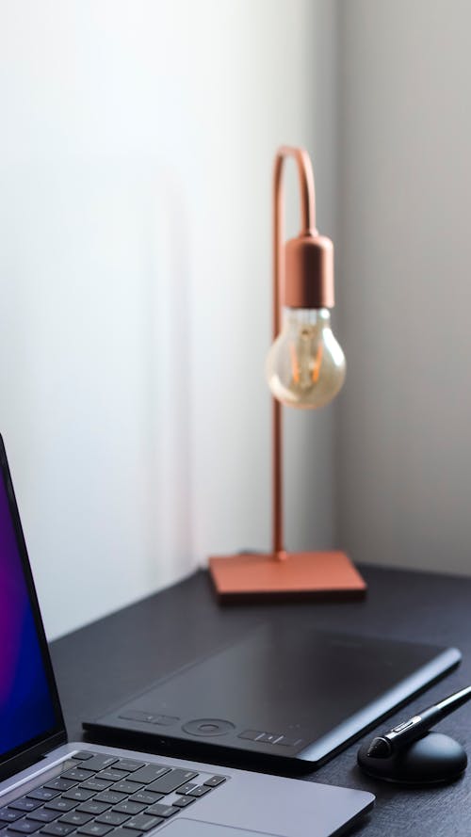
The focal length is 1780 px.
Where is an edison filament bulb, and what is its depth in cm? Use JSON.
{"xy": [305, 360], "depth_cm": 149.4}
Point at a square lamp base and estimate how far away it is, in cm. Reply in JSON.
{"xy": [286, 576], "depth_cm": 154.7}
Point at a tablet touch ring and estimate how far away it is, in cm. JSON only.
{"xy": [208, 727], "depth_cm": 122.6}
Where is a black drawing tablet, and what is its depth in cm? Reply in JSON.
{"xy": [276, 698], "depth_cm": 127.4}
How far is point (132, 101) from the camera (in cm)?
149.8
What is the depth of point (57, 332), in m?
1.425
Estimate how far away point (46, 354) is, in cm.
141.3
